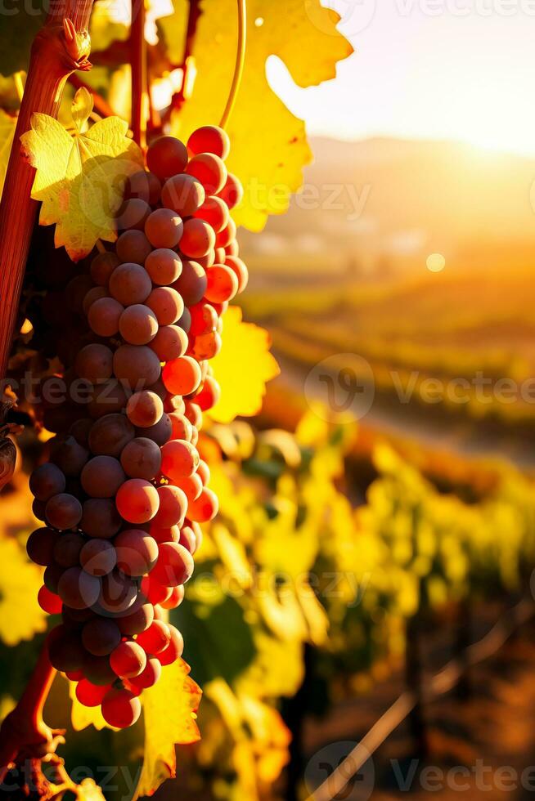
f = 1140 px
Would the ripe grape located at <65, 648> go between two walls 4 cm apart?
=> yes
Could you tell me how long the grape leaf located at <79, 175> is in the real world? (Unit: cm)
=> 6.3
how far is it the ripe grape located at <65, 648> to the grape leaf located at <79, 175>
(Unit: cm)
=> 17.9
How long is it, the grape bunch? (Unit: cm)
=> 22.3
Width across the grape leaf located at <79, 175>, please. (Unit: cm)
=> 4.1
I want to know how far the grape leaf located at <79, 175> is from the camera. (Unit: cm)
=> 43.5
